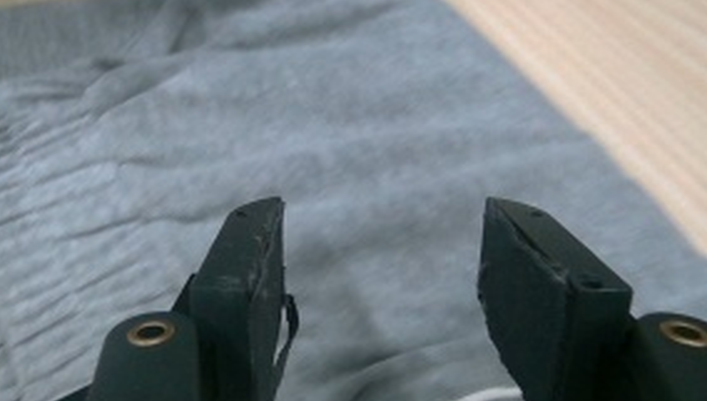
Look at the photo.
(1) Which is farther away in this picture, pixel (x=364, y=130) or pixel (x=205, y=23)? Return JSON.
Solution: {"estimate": "pixel (x=205, y=23)"}
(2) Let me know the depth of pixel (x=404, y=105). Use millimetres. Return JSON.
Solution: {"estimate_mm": 191}
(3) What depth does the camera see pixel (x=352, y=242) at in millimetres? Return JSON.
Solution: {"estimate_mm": 155}
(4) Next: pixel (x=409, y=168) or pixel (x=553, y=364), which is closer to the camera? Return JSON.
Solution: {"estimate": "pixel (x=553, y=364)"}
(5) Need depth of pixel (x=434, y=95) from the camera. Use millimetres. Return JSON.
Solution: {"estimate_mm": 194}
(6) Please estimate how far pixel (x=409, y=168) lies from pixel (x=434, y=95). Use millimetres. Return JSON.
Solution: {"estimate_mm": 35}
